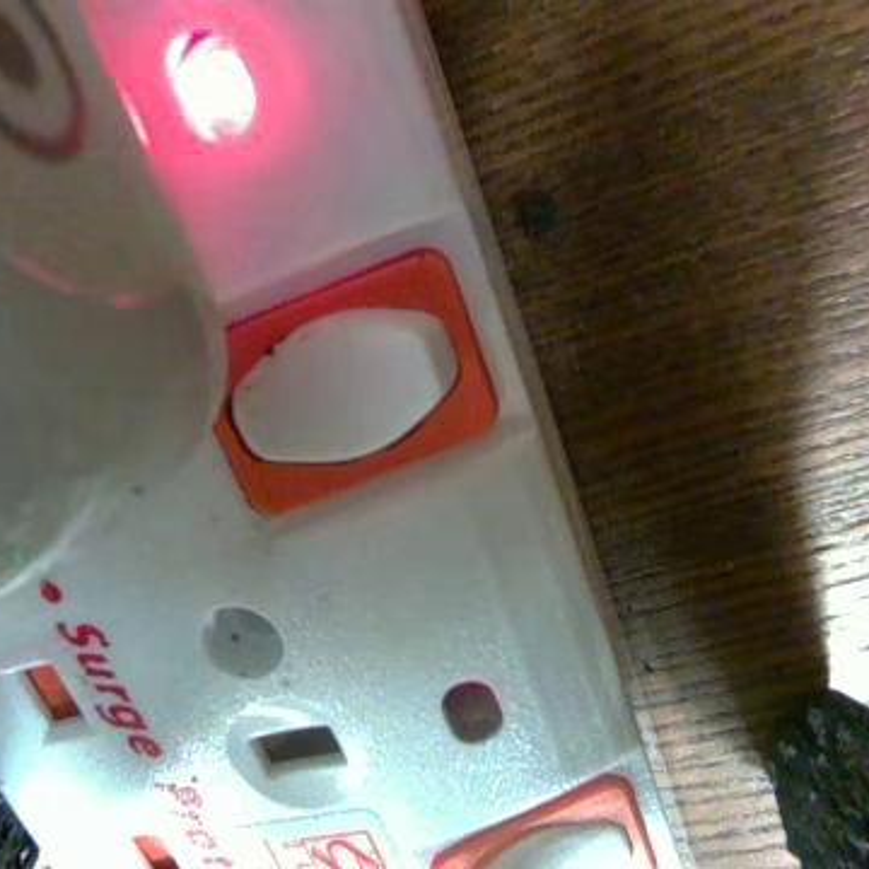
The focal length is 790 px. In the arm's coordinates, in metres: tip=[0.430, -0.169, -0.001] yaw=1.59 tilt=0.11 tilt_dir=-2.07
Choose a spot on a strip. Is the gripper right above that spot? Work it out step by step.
Strip: pixel (375, 809)
Spot straight below the gripper: (416, 719)
Error right in the image: about -0.002 m
Error up in the image: about 0.006 m (measured in the arm's xy plane; from this camera angle, the point appears below the landing spot)
Image right, in the arm's axes = (cos(yaw), sin(yaw)) = (cos(1.59), sin(1.59)) = (-0.019, 1.000)
Image up, in the arm's axes = (-sin(yaw), cos(yaw)) = (-1.000, -0.019)
Move = error right * image right + error up * image up = -0.002 * (-0.019, 1.000) + 0.006 * (-1.000, -0.019) = (-0.006, -0.002) m
Target = tip + move = (0.430, -0.169) + (-0.006, -0.002) = (0.424, -0.171) m
Length of the move = sqrt((-0.006)^2 + (-0.002)^2) = 0.006 m
Lined up (within 0.02 m)? 0.006 < 0.02, so yes
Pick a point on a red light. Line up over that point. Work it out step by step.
Red light: pixel (208, 71)
Spot straight below the gripper: (416, 719)
Error right in the image: about -0.013 m
Error up in the image: about 0.070 m
Image right, in the arm's axes = (cos(yaw), sin(yaw)) = (cos(1.59), sin(1.59)) = (-0.019, 1.000)
Image up, in the arm's axes = (-sin(yaw), cos(yaw)) = (-1.000, -0.019)
Move = error right * image right + error up * image up = -0.013 * (-0.019, 1.000) + 0.070 * (-1.000, -0.019) = (-0.070, -0.014) m
Target = tip + move = (0.430, -0.169) + (-0.070, -0.014) = (0.360, -0.183) m
Length of the move = sqrt((-0.070)^2 + (-0.014)^2) = 0.071 m
Lined up to begin with (within 0.02 m)? 0.071 >= 0.02, so no
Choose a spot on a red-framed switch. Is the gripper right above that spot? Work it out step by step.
Red-framed switch: pixel (353, 385)
Spot straight below the gripper: (416, 719)
Error right in the image: about -0.003 m
Error up in the image: about 0.048 m
Image right, in the arm's axes = (cos(yaw), sin(yaw)) = (cos(1.59), sin(1.59)) = (-0.019, 1.000)
Image up, in the arm's axes = (-sin(yaw), cos(yaw)) = (-1.000, -0.019)
Move = error right * image right + error up * image up = -0.003 * (-0.019, 1.000) + 0.048 * (-1.000, -0.019) = (-0.048, -0.004) m
Target = tip + move = (0.430, -0.169) + (-0.048, -0.004) = (0.382, -0.173) m
Length of the move = sqrt((-0.048)^2 + (-0.004)^2) = 0.048 m
Lined up (within 0.02 m)? 0.048 >= 0.02, so no
